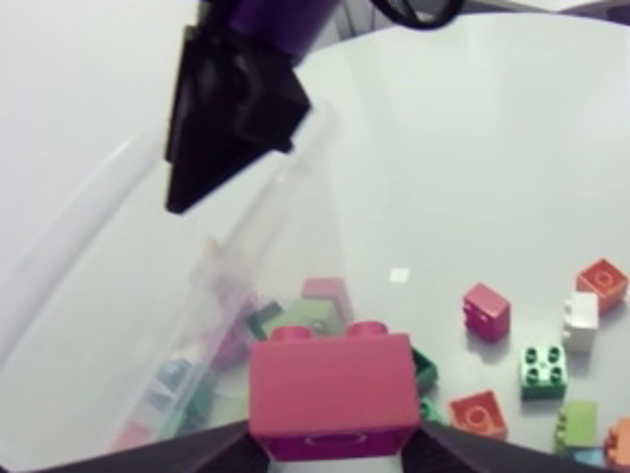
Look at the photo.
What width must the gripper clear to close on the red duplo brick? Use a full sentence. Edge to edge, the red duplo brick spans 3.4 cm.
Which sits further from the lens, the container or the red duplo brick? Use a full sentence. Measured from the camera, the farther of the red duplo brick and the container is the container.
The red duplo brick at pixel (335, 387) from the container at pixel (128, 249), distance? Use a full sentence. As the crow flies, the red duplo brick to the container is 31.3 cm.
